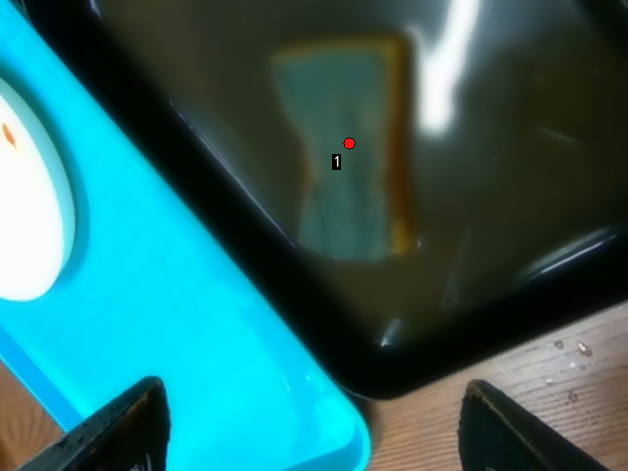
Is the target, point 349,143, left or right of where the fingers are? Right
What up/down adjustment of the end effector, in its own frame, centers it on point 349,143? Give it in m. 0.014 metres up
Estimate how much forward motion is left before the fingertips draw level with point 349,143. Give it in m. ~0.135 metres
